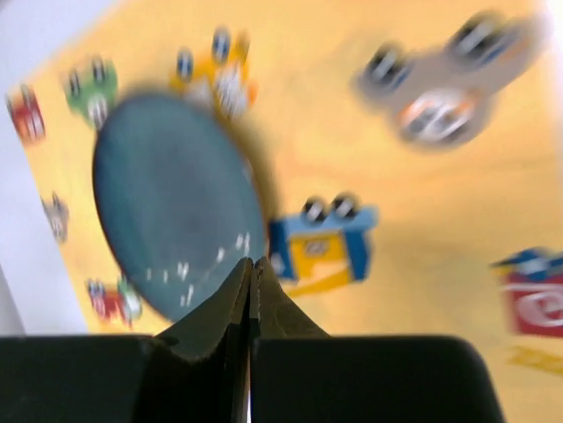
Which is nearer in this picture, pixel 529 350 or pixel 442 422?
pixel 442 422

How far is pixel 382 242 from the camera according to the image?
0.256 metres

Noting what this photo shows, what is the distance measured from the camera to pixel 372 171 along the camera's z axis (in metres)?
0.247

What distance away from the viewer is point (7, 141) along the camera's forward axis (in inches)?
20.82

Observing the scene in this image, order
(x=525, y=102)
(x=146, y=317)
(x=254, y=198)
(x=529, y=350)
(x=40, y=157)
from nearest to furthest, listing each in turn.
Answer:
1. (x=525, y=102)
2. (x=529, y=350)
3. (x=254, y=198)
4. (x=146, y=317)
5. (x=40, y=157)

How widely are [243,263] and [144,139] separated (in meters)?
0.244

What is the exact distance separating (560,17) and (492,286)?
0.138 m

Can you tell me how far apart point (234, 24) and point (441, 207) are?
185 millimetres

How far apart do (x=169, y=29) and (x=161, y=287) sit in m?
0.235

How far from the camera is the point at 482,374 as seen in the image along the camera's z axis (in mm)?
33

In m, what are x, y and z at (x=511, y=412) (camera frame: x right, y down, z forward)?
(0.142, 0.124, 0.244)

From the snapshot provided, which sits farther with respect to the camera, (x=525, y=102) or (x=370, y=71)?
(x=370, y=71)

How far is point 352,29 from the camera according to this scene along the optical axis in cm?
23.1

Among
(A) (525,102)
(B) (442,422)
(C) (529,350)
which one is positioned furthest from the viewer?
(C) (529,350)

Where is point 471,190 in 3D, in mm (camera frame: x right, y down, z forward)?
(104, -12, 218)

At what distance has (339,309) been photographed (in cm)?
28.9

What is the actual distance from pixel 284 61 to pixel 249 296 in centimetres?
19.9

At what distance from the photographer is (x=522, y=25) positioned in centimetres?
18.8

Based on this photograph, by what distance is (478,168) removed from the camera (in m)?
0.213

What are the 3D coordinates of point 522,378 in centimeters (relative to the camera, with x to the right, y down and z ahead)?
(14.0, 9.7, 23.0)

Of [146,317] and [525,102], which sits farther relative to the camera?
[146,317]

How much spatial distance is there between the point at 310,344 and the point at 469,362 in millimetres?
13

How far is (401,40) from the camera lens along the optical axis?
0.218 metres
